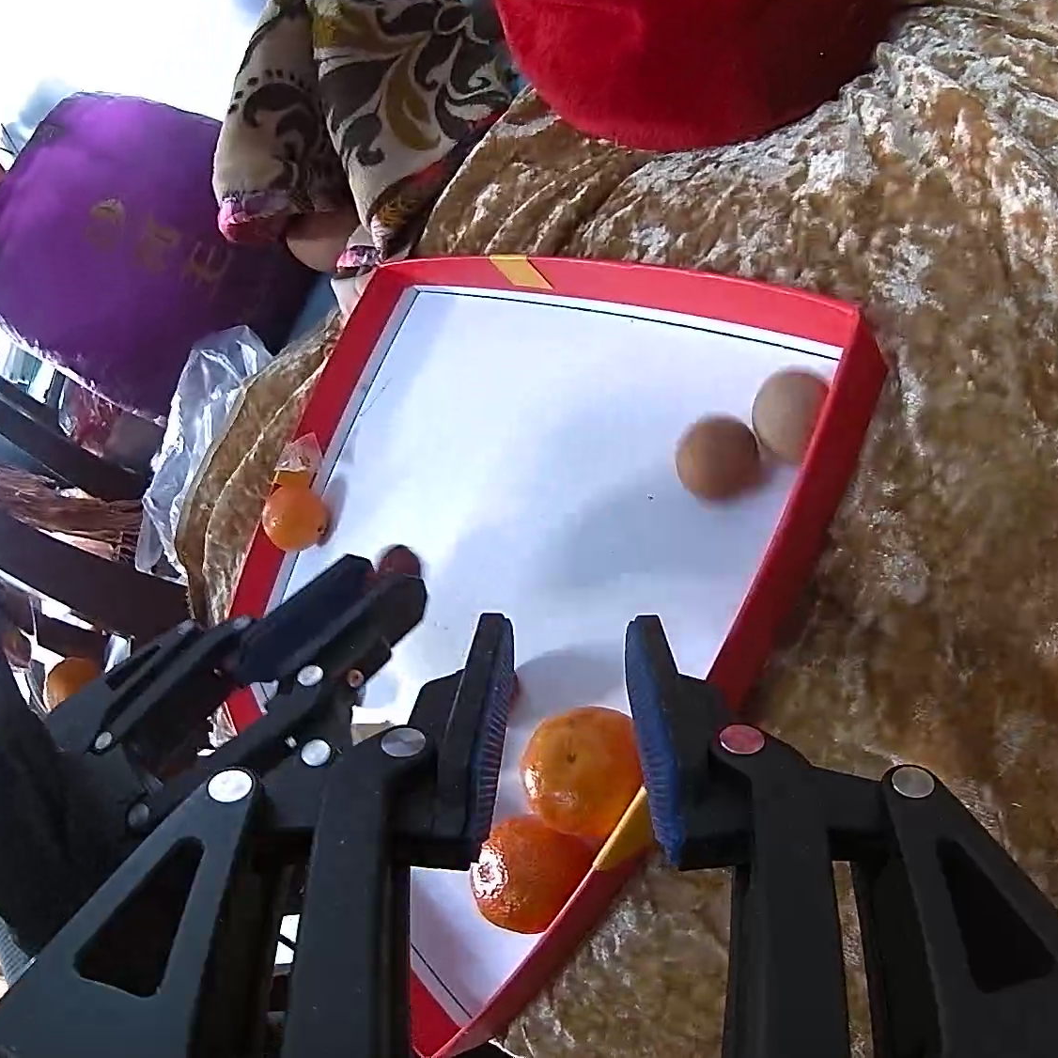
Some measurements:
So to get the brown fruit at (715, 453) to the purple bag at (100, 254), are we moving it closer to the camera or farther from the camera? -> Farther
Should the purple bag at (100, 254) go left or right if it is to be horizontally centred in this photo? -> Right
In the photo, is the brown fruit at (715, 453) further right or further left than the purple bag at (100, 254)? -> Right
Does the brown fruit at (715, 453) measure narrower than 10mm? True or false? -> False
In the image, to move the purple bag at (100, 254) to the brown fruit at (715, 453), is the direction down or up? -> Down
